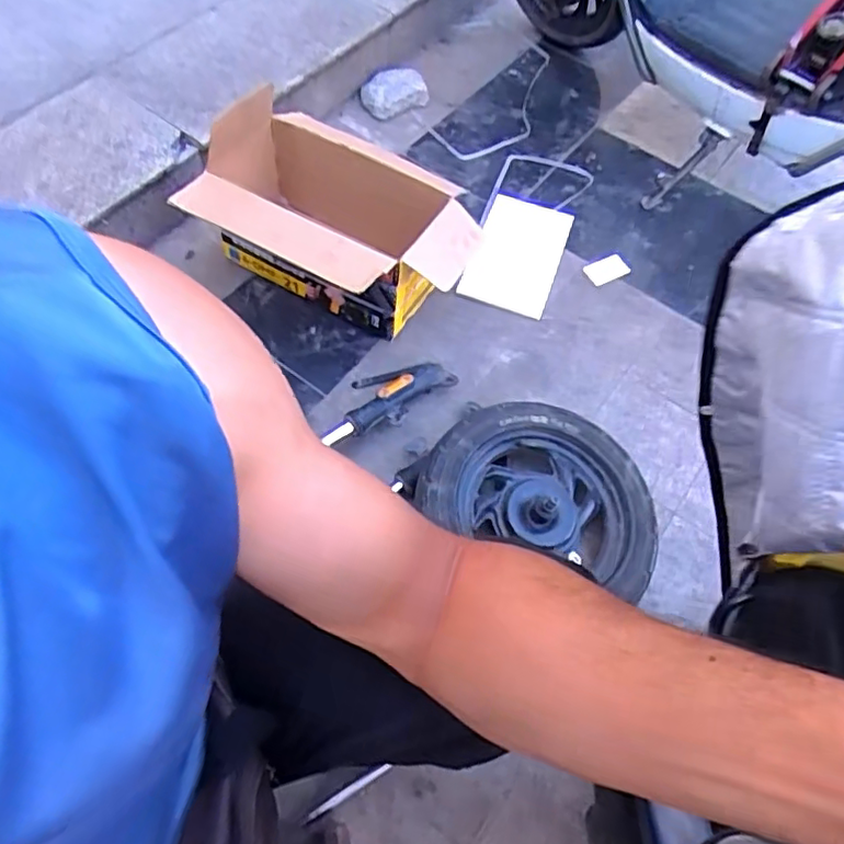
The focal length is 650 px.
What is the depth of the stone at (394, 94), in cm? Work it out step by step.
Edge pixels: (361, 104), (424, 81)
True size: about 15.8 cm
Size in the image = sqrt((424 - 361)^2 + (104 - 81)^2) = 67 px
Distance from the camera = focal length * true size / size in the image = 650 * 15.8 / 67 = 153.3 cm
